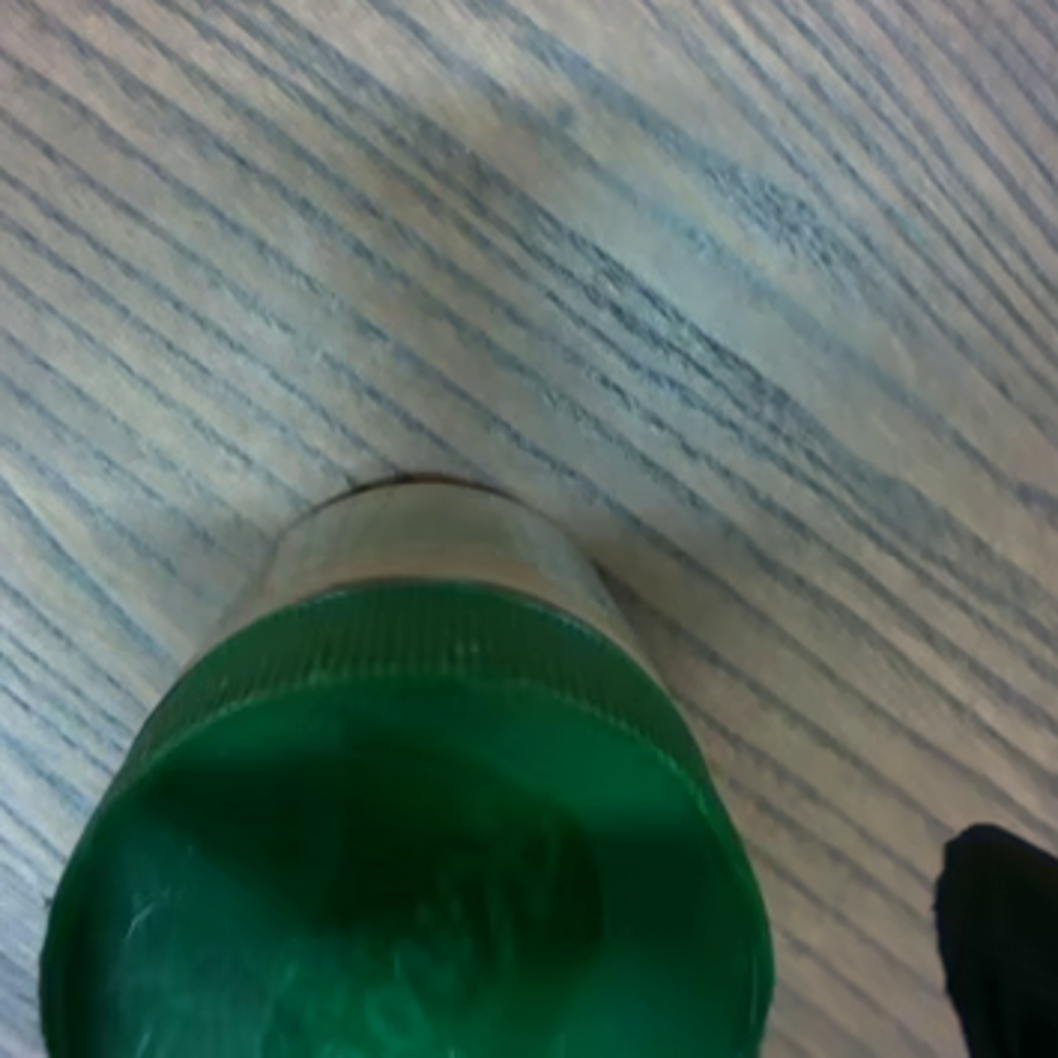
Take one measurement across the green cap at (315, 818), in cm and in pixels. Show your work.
Physical span ≈ 5.4 cm
Edges: (91, 818), (727, 818)
Apparent span = 727 - 91 = 636 px
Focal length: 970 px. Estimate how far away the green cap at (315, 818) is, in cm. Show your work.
Depth = focal length · physical span / apparent span = 970 · 5.4 / 636 = 8.2 cm
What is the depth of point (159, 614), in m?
0.164
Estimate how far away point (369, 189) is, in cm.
15.2
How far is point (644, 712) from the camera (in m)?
0.090
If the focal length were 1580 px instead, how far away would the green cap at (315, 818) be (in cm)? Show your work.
Depth = focal length · physical span / apparent span = 1580 · 5.4 / 636 = 13.4 cm
